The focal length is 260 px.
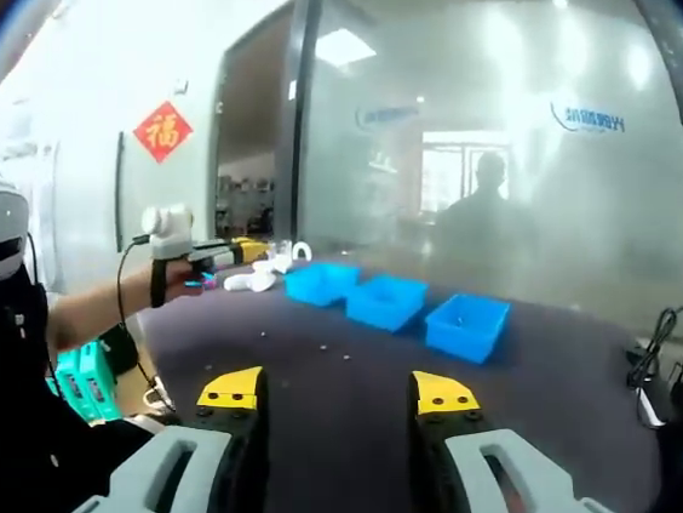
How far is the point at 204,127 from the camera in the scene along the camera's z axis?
1474mm

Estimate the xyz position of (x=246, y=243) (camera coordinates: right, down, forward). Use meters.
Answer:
(-0.143, -0.020, 0.367)

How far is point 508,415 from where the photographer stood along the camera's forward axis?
21.5 cm

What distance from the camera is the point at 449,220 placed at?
2.245ft

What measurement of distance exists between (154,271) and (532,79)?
0.94 m

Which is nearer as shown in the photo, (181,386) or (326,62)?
(181,386)

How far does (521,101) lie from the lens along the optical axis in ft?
1.54

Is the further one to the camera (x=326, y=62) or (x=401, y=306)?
(x=326, y=62)

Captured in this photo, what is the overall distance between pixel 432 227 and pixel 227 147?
1471mm

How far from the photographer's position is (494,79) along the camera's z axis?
1.631ft

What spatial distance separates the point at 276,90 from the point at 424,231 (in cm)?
107.3

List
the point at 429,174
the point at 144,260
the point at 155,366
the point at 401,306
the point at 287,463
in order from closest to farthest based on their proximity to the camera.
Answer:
the point at 287,463, the point at 155,366, the point at 401,306, the point at 429,174, the point at 144,260

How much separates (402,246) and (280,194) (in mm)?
584

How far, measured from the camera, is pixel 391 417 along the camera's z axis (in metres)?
0.24

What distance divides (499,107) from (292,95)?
83.7 cm

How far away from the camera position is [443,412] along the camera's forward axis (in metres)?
0.07

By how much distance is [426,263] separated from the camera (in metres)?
0.75

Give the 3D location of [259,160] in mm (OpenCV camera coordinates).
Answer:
(-454, -529, 1304)

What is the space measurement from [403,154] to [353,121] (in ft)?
0.80

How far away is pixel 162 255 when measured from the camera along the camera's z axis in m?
0.28

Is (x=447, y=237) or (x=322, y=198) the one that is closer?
(x=447, y=237)

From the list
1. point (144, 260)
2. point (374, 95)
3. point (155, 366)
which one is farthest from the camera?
point (144, 260)

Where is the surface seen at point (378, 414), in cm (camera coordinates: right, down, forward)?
(4.2, 17.9, 25.1)
